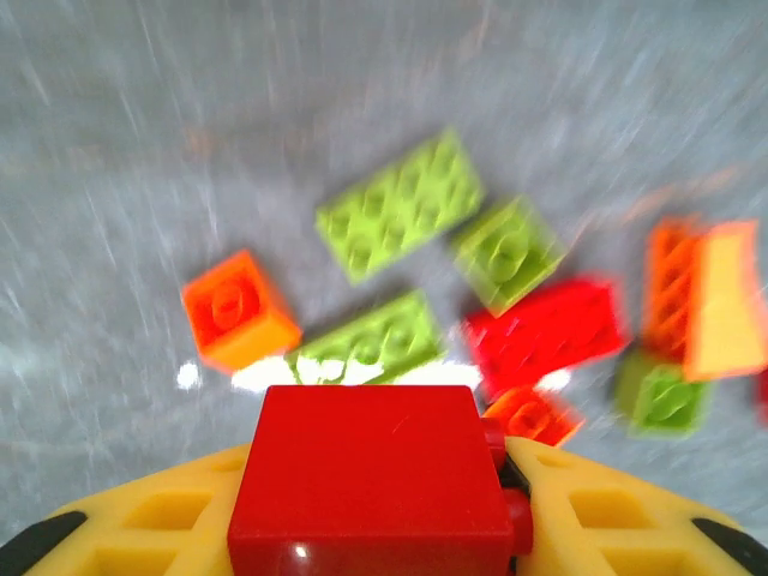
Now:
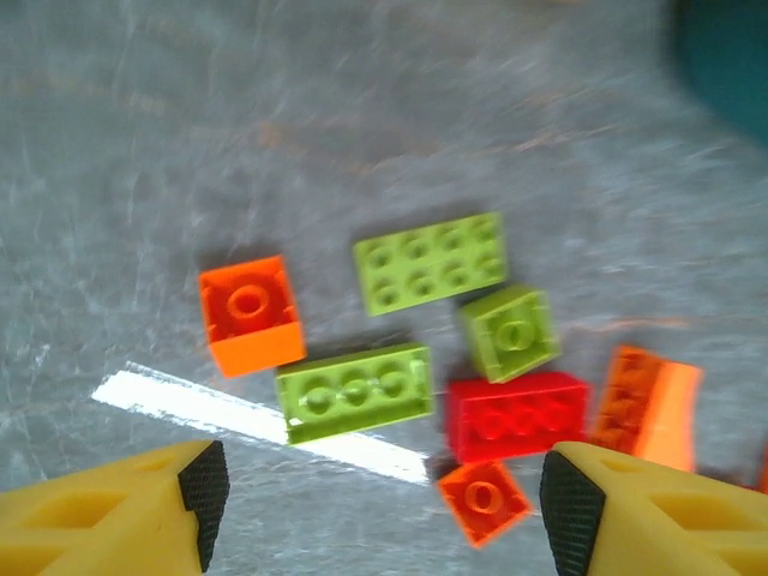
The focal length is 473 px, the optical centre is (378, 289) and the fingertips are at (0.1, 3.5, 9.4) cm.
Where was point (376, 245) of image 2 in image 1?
[335, 212]
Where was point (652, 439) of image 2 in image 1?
[705, 324]
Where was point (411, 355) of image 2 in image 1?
[408, 304]
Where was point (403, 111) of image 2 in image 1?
[320, 57]
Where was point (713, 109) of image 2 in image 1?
out of view
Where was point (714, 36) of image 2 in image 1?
out of view
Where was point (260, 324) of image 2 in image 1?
[242, 321]
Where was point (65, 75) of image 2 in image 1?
[10, 157]
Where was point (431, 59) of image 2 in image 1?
out of view
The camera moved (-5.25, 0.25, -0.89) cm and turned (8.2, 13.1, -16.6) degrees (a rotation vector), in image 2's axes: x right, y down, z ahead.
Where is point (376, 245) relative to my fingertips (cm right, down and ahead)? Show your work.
Same point in image 1: (335, 212)
Lens distortion: small
With the camera's turn undone = (335, 212) rotated by (-8.2, -13.1, 16.6) degrees = (240, 253)
Disparity in x = 240 - 376 = -136 px
Pixels from centre = 240 - 378 = -138 px
Depth = (focal length * move right - pixels from centre * move ahead) / disparity = (473 * (-5.25) - (-138) * (-0.89)) / (-136) = (-2483.25 - 122.82) / (-136) = -2606.07 / (-136) = 19.2 cm
Right of the camera = (x - centre x) * depth / focal length = (376 - 378) * 19.2 / 473 = -0.1 cm
Down from the camera = (y - centre y) * depth / focal length = (245 - 289) * 19.2 / 473 = -1.8 cm
Offset = (right, down, depth) - fingertips = (-0.1, -1.8, 19.2) - (0.1, 3.5, 9.4) = (-0.2, -5.3, 9.8) cm
Would the fingertips close on that exact spot? no
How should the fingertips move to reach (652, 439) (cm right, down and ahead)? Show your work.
Same point in image 1: (705, 324)
Lens distortion: small
With the camera's turn undone = (705, 324) rotated by (-8.2, -13.1, 16.6) degrees = (544, 455)
Disparity in x = 544 - 652 = -108 px
Pixels from centre = 544 - 378 = 166 px
Depth = (focal length * move right - pixels from centre * move ahead) / disparity = (473 * (-5.25) - 166 * (-0.89)) / (-108) = (-2483.25 - (-147.74)) / (-108) = -2335.51 / (-108) = 21.6 cm
Right of the camera ≈ 12.7 cm
Down from the camera ≈ 7.0 cm
Offset = (right, down, depth) - fingertips = (12.7, 7.0, 21.6) - (0.1, 3.5, 9.4) = (12.6, 3.5, 12.2) cm
Would the fingertips close on that exact spot? no
